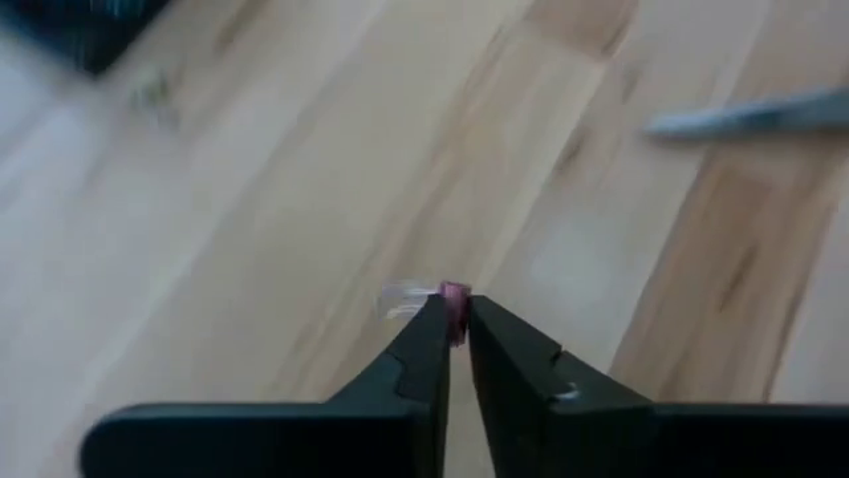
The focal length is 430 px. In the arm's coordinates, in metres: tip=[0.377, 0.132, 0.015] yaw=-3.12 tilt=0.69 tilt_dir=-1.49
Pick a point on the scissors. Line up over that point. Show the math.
Scissors: pixel (812, 112)
Where the gripper would land: (463, 332)
Offset right in the picture ~ 0.123 m
Offset up in the picture ~ 0.074 m
Picture right, in the arm's axes = (cos(yaw), sin(yaw)) = (cos(-3.12), sin(-3.12)) = (-1.000, -0.022)
Picture up, in the arm's axes = (-sin(yaw), cos(yaw)) = (0.022, -1.000)
Move = offset right * picture right + offset up * picture up = 0.123 * (-1.000, -0.022) + 0.074 * (0.022, -1.000) = (-0.121, -0.077) m
Target = tip + move = (0.377, 0.132) + (-0.121, -0.077) = (0.256, 0.055) m
Length of the move = sqrt((-0.121)**2 + (-0.077)**2) = 0.143 m
Lined up before moving (within 0.02 m)? 0.143 >= 0.02, so no
